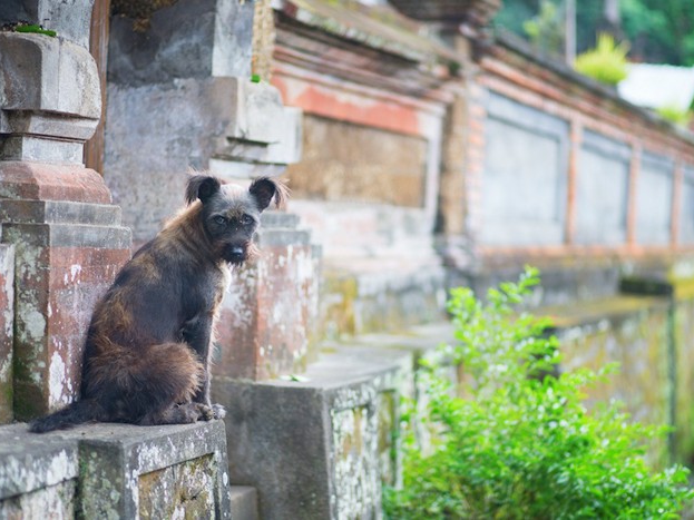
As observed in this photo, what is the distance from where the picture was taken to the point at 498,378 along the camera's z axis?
19.3ft

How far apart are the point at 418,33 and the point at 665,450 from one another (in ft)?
16.4

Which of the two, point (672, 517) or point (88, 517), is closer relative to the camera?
point (88, 517)

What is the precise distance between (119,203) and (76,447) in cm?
197

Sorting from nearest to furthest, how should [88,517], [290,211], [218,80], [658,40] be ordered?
[88,517] < [218,80] < [290,211] < [658,40]

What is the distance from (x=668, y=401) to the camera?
1184cm

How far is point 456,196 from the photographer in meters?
8.61

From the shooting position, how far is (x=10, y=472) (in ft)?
10.4

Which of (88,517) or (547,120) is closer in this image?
(88,517)

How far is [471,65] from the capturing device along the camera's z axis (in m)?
8.45

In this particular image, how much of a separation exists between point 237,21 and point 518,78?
199 inches

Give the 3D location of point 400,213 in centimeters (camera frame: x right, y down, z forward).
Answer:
(40, -35, 801)

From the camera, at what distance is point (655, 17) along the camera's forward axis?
26.3 metres

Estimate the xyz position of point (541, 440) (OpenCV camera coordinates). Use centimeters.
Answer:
(97, 90, 534)

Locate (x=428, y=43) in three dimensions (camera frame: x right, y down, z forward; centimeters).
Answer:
(61, -161, 797)

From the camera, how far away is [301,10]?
5.88 metres

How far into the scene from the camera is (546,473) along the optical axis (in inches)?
207

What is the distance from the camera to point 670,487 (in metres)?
5.16

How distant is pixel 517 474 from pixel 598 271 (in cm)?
723

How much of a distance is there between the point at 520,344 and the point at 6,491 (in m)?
3.31

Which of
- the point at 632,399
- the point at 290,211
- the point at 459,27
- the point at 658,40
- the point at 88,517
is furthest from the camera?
the point at 658,40

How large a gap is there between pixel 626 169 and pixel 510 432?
29.6 ft

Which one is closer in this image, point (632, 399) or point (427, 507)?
point (427, 507)
